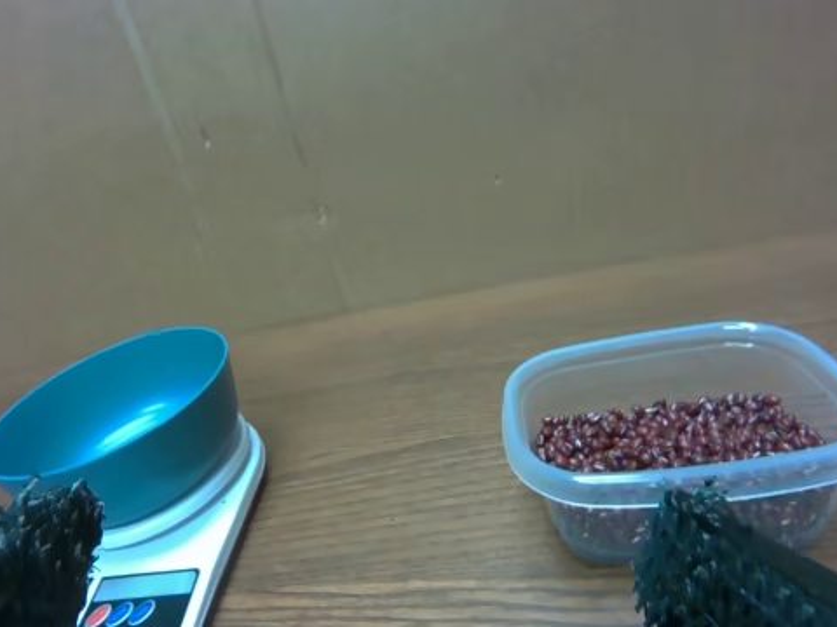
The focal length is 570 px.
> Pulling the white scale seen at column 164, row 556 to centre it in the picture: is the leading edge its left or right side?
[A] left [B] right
B
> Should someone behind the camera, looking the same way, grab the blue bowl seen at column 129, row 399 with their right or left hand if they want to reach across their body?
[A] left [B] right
B
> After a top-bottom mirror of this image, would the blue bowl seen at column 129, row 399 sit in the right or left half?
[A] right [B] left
B
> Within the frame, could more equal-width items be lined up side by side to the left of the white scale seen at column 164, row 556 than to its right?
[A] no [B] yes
A
